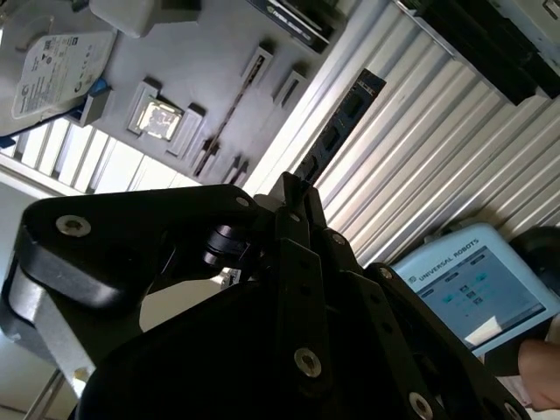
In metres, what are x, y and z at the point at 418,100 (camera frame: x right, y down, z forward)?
(0.140, -0.109, 0.344)

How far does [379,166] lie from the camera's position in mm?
380

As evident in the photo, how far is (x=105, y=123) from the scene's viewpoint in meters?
0.349

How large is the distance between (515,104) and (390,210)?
20.4cm

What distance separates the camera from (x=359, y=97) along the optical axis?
13.2 cm

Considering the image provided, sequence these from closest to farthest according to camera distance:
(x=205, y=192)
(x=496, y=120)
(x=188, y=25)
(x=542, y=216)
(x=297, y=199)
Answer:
(x=205, y=192) → (x=297, y=199) → (x=188, y=25) → (x=496, y=120) → (x=542, y=216)

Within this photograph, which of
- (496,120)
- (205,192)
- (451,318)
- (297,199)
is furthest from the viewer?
(451,318)

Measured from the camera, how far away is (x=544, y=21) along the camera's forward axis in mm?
160

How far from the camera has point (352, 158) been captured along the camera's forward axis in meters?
0.376

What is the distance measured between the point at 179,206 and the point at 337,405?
62 millimetres

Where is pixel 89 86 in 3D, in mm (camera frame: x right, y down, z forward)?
(-170, -111, 308)

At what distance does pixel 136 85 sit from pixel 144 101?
0.018 meters

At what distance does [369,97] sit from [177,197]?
0.081m

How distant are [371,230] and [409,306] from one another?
0.328 meters

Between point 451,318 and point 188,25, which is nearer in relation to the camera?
point 188,25

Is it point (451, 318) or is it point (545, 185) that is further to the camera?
point (451, 318)

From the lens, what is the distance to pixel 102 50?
0.294m

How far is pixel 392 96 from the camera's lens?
343mm

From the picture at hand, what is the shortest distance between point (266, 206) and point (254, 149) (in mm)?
250

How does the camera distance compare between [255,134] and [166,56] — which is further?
[255,134]

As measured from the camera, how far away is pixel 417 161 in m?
0.377

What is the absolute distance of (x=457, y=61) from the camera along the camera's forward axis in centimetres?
32.6

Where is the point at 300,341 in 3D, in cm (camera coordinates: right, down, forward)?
(0.4, 2.6, 6.7)
